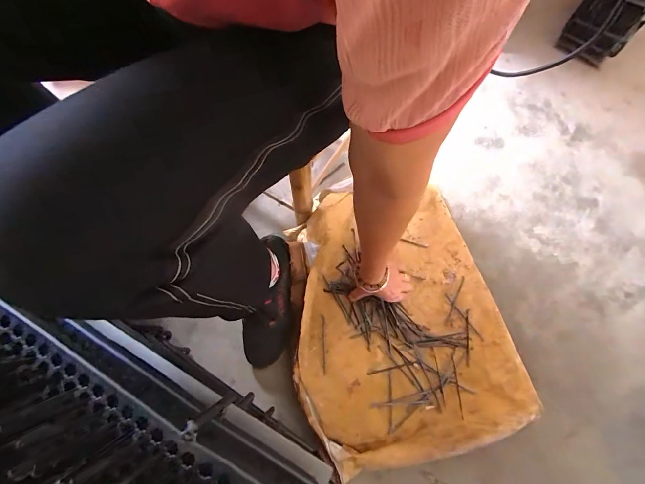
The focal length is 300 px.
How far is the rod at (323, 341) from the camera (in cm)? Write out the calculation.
Opposite edges: (324, 315), (323, 374)
Physical size ≈ 11.3 cm
Size in the image = √((324 - 323)² + (374 - 315)²) = 59 px
Depth = focal length · physical size / size in the image = 300 · 11.3 / 59 = 57.5 cm
